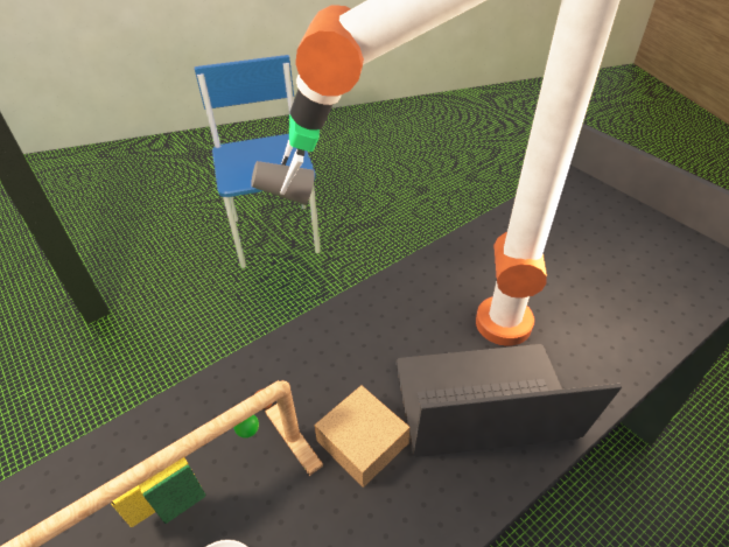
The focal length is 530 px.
Operator: From the camera, how far is the sponge @ (173, 490)? Measure in cm.
Robot: 80.7 centimetres
Operator: Could you work out the distance between the laptop @ (493, 413) and the spot at (493, 338)? Measure in cm.
Robot: 30.9 centimetres
Operator: Estimate, in the real 3D scene, the distance from the box @ (362, 435) to the cup @ (277, 179). Measure in cm.
Robot: 48.8 centimetres
Operator: whats closer to the camera the spot at (14, 468) or the cup @ (277, 179)
Robot: The cup @ (277, 179)
Operator: ok so the spot at (388, 383) and the box @ (362, 435), which one is further away from the camera in this shot
Robot: The spot at (388, 383)
Operator: nearer the camera? the spot at (110, 460) or the spot at (493, 338)
Robot: The spot at (110, 460)
Operator: Guess how far the laptop @ (493, 413) is from the lens. Measure in cm.
Robot: 86.0 centimetres
Operator: how far behind the spot at (468, 430), depth-wise, is the spot at (601, 456)? Measure in cm.
Robot: 98.6 centimetres
